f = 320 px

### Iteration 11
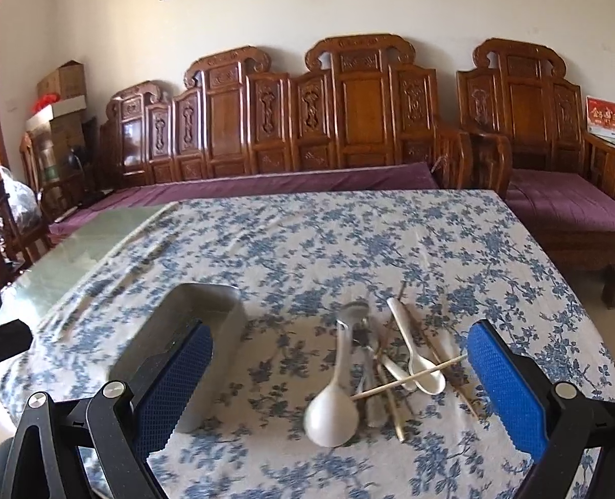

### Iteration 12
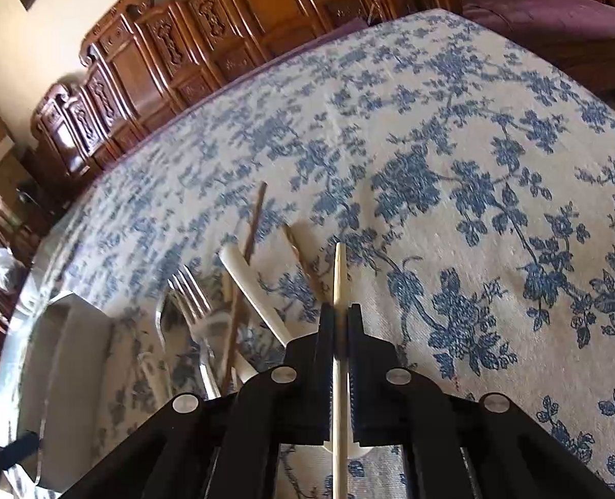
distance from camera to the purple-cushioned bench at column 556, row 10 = 42.5 centimeters
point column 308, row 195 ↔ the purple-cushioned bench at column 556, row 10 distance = 85.4 centimeters
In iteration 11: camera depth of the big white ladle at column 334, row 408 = 27.8 centimeters
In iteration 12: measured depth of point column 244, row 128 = 40.5 centimeters
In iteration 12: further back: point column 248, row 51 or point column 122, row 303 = point column 248, row 51
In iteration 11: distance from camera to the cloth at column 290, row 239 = 64.9 centimeters
